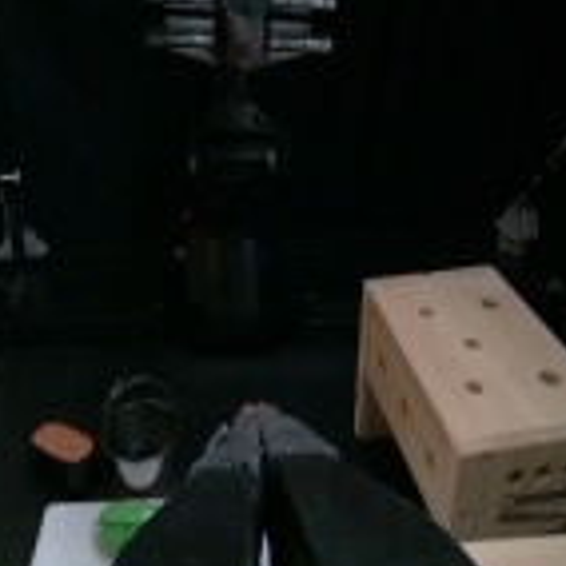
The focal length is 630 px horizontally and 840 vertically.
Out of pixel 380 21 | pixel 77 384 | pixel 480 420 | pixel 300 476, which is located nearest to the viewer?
pixel 300 476

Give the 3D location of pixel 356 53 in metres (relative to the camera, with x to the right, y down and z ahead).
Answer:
(0.093, -0.220, 0.843)

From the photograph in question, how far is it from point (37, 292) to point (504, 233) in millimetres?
661

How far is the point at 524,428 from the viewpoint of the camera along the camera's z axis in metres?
0.44

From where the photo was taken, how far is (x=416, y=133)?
884mm

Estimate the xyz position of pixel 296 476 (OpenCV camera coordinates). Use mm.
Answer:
(2, 25, 106)

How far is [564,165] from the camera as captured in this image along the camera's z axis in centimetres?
87.9

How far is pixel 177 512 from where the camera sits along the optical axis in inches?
3.70

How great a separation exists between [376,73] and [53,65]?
0.41 meters

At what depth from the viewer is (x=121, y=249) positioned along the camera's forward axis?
83.9 centimetres

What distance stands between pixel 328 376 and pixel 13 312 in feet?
1.35

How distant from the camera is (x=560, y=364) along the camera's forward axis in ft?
1.65

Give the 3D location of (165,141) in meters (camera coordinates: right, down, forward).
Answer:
(-0.154, -0.137, 0.823)

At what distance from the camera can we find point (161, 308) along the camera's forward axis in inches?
32.14

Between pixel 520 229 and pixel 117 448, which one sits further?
pixel 520 229

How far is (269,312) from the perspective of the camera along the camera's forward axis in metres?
0.75

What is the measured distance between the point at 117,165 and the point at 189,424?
0.31 metres

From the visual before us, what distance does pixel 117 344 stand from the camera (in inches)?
30.35

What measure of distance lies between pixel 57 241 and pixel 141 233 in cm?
11.4

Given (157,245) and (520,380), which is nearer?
(520,380)

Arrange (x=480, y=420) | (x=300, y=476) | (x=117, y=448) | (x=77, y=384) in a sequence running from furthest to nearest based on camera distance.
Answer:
(x=77, y=384), (x=117, y=448), (x=480, y=420), (x=300, y=476)

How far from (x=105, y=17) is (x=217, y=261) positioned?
27.3cm

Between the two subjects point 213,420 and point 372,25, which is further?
point 372,25
